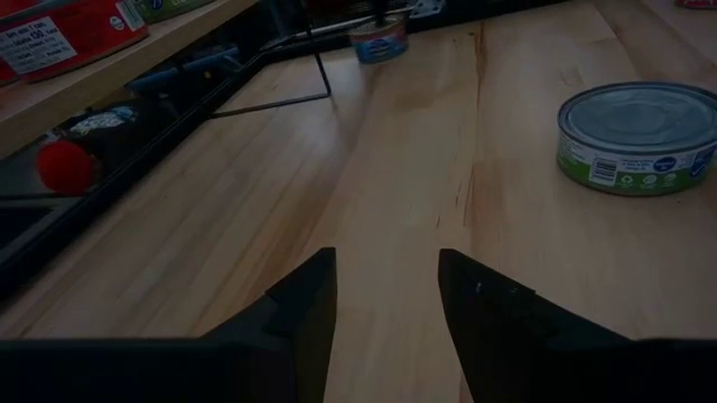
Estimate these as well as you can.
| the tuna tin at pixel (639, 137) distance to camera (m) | 0.203 |
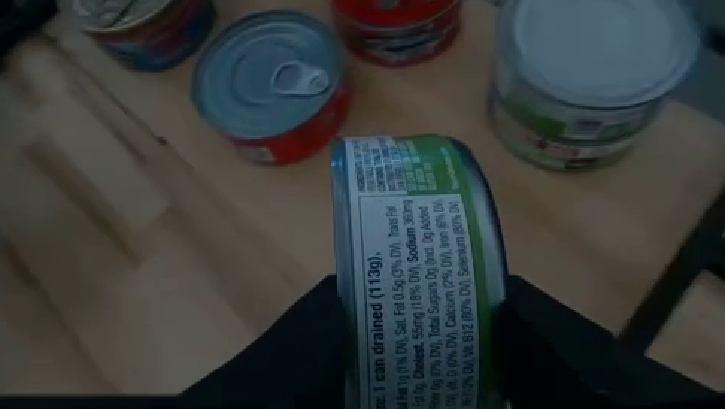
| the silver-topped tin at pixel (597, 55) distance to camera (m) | 0.205 |
